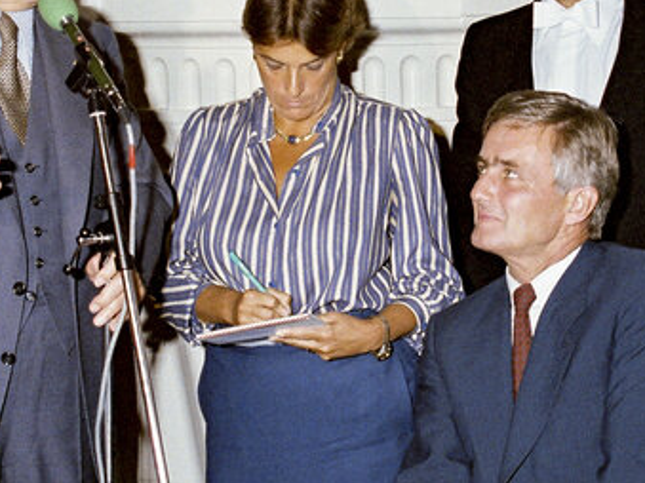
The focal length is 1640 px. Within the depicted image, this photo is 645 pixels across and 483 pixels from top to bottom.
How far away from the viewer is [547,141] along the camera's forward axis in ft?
9.64

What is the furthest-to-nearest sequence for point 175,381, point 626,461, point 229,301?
point 175,381
point 229,301
point 626,461

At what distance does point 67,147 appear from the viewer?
3.15 metres

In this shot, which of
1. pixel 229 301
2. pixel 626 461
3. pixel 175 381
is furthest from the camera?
pixel 175 381

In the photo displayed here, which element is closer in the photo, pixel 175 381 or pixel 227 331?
pixel 227 331

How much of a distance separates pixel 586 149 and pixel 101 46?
1042mm

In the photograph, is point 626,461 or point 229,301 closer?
point 626,461

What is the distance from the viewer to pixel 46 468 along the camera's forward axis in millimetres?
3172

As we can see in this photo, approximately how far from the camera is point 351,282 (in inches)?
133

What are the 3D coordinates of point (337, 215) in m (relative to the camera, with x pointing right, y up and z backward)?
(0.03, 0.05, -3.38)

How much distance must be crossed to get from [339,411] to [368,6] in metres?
1.17

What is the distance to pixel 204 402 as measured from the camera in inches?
139

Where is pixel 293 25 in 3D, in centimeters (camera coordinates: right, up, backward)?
(-6, 44, -337)

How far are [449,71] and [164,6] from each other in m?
0.74

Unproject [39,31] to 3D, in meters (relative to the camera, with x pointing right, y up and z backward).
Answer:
(-0.55, 0.41, -3.23)

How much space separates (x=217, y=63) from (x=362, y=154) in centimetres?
88

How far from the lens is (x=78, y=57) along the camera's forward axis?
9.24ft

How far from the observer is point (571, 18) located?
12.2ft

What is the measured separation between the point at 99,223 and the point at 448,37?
1.24m

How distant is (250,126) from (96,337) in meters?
0.57

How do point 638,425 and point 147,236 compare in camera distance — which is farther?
point 147,236

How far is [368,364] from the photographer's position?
3.34m

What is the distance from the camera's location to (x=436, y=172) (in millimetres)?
3472
